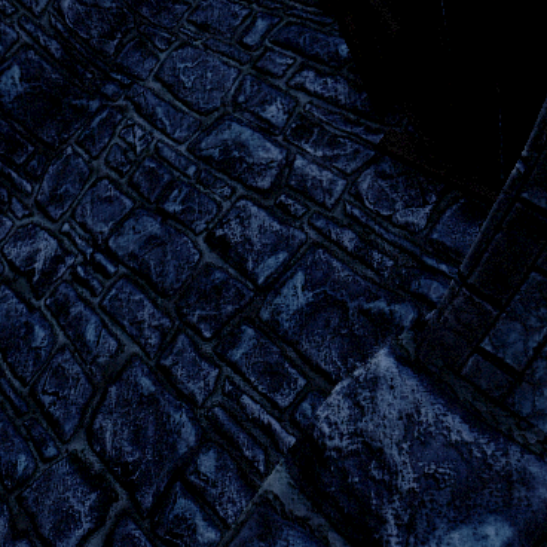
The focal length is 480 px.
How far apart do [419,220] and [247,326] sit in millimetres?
1636

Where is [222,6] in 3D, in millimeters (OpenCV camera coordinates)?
(-541, -3038, 5702)

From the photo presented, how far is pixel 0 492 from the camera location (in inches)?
179

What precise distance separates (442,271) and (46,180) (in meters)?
4.75

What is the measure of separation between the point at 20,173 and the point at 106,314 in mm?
2586

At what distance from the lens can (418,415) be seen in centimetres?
158

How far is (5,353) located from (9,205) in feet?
6.19

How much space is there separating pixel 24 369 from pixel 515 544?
4.83 meters

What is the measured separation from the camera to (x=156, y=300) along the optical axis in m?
4.53

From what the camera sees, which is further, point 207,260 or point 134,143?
point 134,143

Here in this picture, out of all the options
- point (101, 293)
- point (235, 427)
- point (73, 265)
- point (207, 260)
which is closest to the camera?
point (235, 427)

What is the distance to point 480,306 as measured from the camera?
5.20ft

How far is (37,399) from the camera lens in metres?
4.77

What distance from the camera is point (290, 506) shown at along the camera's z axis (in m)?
1.69

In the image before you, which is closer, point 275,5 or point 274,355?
point 274,355

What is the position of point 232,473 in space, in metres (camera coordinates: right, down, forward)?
(-0.29, 1.50, 3.57)

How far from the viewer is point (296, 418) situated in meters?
3.49

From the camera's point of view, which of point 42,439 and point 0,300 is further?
point 0,300

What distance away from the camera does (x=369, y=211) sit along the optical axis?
12.6 ft

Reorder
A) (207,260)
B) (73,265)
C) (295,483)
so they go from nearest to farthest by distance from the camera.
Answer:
(295,483) < (207,260) < (73,265)

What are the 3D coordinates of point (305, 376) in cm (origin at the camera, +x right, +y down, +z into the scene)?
(26, 79, 358)

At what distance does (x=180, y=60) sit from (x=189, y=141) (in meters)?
1.22

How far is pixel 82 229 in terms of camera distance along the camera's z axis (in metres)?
5.37
